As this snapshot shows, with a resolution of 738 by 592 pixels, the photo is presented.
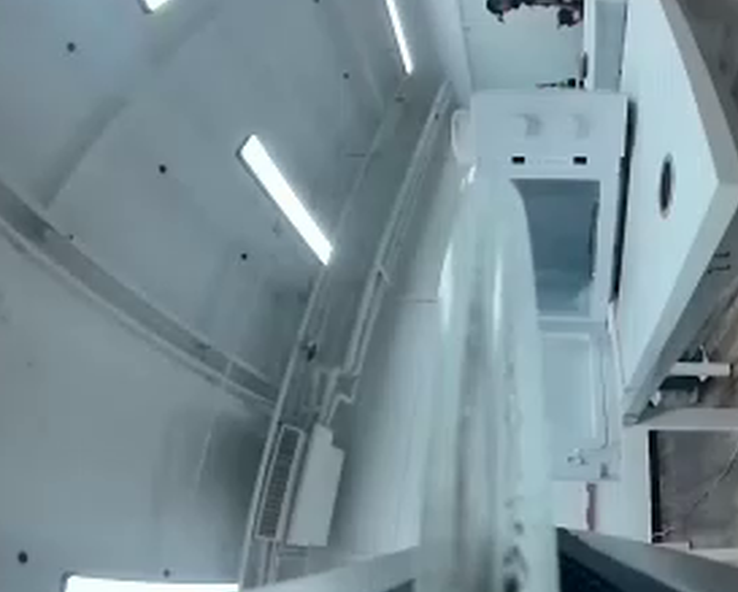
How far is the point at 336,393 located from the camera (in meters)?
3.959

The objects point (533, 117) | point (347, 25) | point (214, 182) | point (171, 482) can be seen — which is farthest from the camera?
point (347, 25)

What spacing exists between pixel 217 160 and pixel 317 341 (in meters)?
1.790

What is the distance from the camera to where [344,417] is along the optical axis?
4127 millimetres

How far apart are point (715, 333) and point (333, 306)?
3553mm

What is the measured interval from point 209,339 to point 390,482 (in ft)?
6.556

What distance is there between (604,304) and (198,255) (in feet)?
10.744

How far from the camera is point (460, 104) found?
5.748 metres

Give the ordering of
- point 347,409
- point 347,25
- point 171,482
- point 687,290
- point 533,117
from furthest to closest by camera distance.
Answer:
point 347,25, point 347,409, point 171,482, point 533,117, point 687,290

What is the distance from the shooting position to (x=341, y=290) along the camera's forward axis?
4549 mm

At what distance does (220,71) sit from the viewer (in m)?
3.438

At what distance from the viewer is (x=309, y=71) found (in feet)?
14.473

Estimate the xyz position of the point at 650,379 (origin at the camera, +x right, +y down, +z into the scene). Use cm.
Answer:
(40.5, 12.2, 49.2)

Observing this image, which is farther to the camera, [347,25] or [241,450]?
[347,25]

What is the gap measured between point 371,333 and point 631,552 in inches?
172.23

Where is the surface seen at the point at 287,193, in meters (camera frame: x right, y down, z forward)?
(-0.635, -0.779, 3.296)

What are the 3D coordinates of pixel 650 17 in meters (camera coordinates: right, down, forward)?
(0.314, -0.370, 0.383)

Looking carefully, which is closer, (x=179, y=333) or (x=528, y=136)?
(x=528, y=136)

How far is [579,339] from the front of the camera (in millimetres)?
686

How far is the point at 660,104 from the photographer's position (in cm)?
35.0

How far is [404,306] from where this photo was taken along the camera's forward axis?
4586 millimetres

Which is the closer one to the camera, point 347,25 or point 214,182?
point 214,182

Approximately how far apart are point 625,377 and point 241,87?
13.144ft
